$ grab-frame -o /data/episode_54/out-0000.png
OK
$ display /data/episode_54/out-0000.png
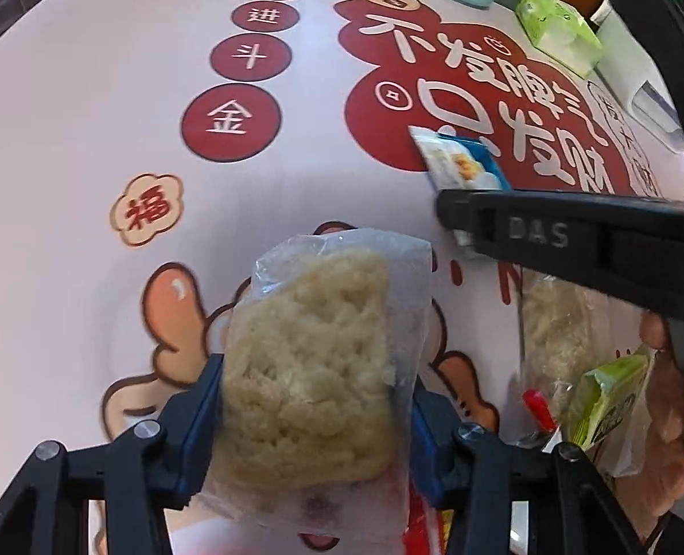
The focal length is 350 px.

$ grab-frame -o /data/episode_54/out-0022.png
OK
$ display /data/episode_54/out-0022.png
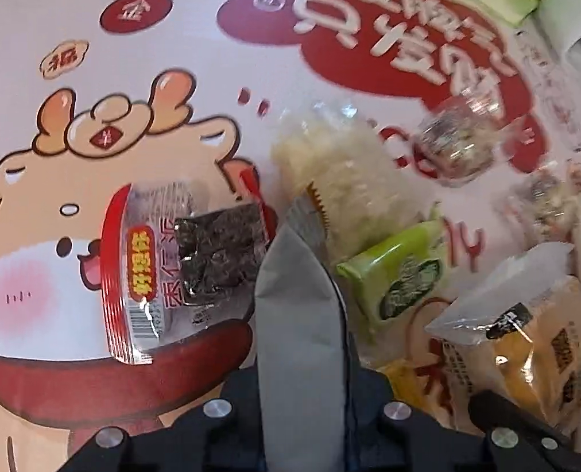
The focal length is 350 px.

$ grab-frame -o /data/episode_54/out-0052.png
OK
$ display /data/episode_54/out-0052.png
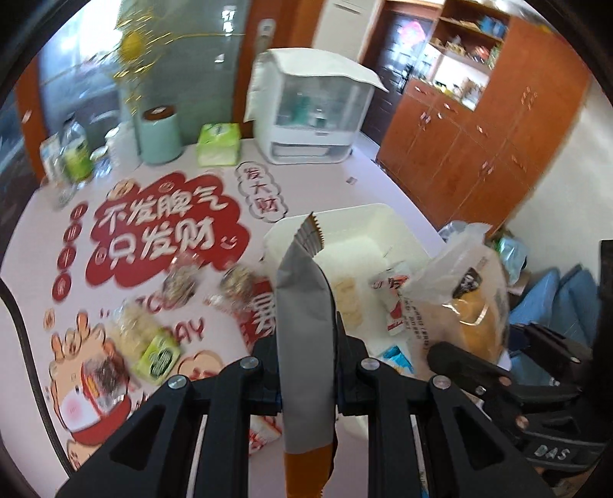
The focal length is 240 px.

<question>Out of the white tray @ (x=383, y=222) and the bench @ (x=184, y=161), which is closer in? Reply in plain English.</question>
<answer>The white tray.</answer>
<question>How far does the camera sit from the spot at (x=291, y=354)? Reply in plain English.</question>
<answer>2.8 inches or so.</answer>
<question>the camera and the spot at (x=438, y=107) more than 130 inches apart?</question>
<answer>no</answer>
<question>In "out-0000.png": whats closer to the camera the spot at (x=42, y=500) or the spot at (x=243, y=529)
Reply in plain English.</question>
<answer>Going with the spot at (x=42, y=500).</answer>
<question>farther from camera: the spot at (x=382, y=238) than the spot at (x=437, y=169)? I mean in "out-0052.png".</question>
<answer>no</answer>
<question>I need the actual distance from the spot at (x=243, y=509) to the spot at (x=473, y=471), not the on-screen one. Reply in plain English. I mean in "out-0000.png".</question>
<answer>Roughly 3.2 inches in a straight line.</answer>
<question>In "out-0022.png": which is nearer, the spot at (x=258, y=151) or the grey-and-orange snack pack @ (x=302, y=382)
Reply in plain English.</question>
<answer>Going with the grey-and-orange snack pack @ (x=302, y=382).</answer>
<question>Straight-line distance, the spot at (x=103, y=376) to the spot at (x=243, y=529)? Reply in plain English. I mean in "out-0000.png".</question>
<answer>That's roughly 3.1 inches.</answer>
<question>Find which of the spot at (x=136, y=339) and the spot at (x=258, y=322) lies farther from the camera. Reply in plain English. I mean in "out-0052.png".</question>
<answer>That's the spot at (x=258, y=322).</answer>
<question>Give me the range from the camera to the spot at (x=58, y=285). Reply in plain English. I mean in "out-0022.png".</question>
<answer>Approximately 5.5 inches.</answer>
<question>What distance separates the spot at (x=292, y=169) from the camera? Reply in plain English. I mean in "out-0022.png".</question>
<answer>I'd estimate 6.3 inches.</answer>
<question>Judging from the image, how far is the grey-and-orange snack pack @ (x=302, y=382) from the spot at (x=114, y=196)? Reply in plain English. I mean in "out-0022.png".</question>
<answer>Just about 5.0 inches.</answer>
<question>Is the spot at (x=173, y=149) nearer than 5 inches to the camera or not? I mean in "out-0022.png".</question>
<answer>no</answer>
